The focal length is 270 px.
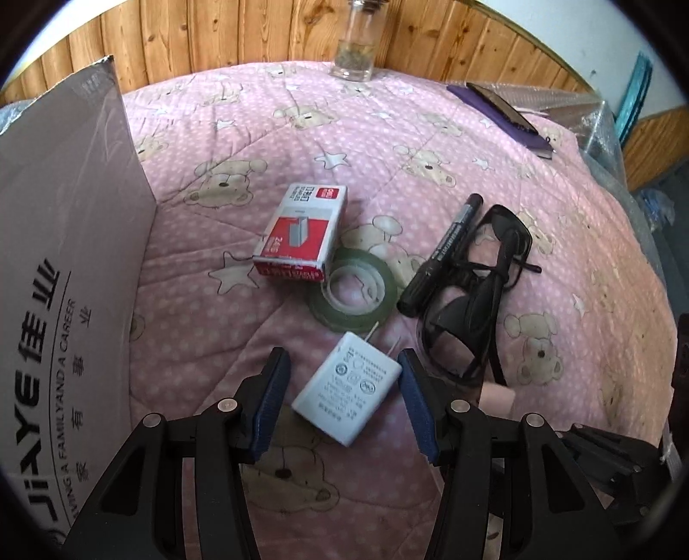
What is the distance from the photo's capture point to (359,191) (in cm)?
18.6

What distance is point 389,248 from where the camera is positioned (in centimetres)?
16.3

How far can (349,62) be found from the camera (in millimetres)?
303

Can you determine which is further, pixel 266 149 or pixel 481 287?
pixel 266 149

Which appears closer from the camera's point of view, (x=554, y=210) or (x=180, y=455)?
(x=180, y=455)

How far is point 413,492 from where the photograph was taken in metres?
0.097

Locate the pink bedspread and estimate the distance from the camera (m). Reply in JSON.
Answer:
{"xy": [452, 142], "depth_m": 0.259}

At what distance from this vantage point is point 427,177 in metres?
0.210

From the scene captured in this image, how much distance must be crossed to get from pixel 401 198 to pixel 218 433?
18.5 cm

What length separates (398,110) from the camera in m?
0.278

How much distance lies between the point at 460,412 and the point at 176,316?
13.7 cm

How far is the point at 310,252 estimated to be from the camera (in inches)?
4.93

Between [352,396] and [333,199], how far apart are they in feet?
0.353

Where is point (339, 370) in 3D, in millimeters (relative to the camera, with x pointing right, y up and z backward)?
(-1, -34, -104)

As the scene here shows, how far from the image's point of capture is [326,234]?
0.431 feet

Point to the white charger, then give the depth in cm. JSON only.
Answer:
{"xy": [346, 390], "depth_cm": 9.9}

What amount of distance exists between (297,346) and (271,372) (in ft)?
0.097

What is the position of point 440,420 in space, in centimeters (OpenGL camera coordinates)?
(3.0, -4.1, -7.0)

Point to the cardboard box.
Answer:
(73, 241)

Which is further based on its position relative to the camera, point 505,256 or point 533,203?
point 533,203
